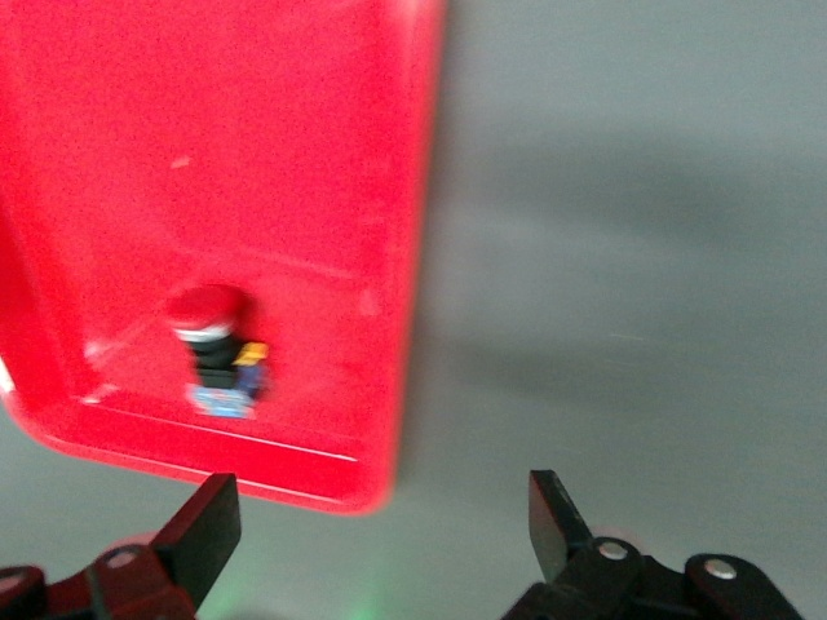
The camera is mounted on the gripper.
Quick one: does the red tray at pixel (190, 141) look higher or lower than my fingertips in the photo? In the photo, the red tray at pixel (190, 141) appears higher than the fingertips.
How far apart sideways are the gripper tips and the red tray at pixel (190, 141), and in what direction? Centering the tool tip on the red tray at pixel (190, 141) calls for a sideways translation of 10.0cm to the left.
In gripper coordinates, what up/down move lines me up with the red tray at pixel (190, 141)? The up/down move of the end effector in its own frame that lines it up with the red tray at pixel (190, 141) is 14.0cm up.
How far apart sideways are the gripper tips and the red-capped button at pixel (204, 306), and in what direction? Centering the tool tip on the red-capped button at pixel (204, 306) calls for a sideways translation of 10.6cm to the left.
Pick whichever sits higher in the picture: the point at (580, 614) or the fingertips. The fingertips are higher in the picture.
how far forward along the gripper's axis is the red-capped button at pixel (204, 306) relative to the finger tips The axial distance from the jaws to the red-capped button at pixel (204, 306) is 11.3cm.
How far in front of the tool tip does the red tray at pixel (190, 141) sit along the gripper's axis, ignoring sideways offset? Counting only the direction the gripper points, the red tray at pixel (190, 141) is ahead of the jaw tips by 9.0cm.
